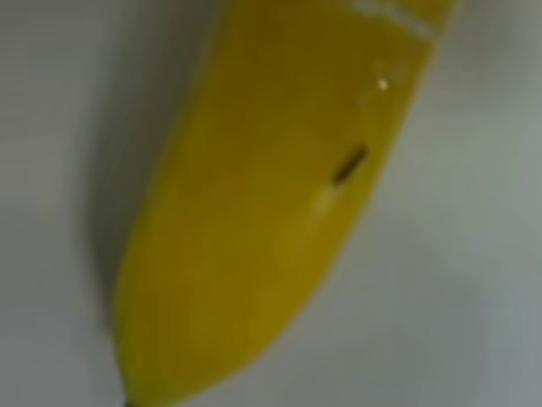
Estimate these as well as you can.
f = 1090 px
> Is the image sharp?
No, the image is rather soft and blurry.
> Which of the spot at pixel [491, 287] and the banana at [318, 132] is at the greater distance from the camera?
The spot at pixel [491, 287].
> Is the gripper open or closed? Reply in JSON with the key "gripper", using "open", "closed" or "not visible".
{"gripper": "not visible"}
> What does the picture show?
A close-up of a yellow banana with a short dark mark on it, lying on a plain greyish surface.
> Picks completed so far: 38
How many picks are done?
38 picks have been completed so far.
